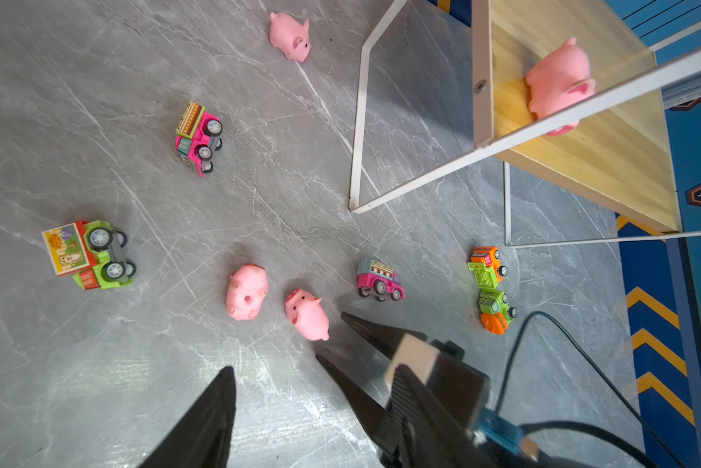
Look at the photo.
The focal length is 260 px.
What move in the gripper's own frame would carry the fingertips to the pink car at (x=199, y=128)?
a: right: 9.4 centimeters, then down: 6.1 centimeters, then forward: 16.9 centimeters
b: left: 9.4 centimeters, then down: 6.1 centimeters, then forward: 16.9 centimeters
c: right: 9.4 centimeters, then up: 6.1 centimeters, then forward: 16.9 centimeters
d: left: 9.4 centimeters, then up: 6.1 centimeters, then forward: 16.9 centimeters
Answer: d
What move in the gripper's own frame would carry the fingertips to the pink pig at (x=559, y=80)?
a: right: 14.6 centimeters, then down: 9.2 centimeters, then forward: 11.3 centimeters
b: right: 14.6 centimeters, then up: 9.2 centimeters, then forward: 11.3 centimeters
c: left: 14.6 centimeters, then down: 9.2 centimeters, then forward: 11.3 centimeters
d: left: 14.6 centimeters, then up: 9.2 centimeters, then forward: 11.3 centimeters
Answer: b
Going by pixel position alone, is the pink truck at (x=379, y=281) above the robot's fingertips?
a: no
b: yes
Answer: b
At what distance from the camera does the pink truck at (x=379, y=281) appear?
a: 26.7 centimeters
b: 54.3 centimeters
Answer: a
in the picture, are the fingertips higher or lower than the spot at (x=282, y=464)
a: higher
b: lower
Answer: a
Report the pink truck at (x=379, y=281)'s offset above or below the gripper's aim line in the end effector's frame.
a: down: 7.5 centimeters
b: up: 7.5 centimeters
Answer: a
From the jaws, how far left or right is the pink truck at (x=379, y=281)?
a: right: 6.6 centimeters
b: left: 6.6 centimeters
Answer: a
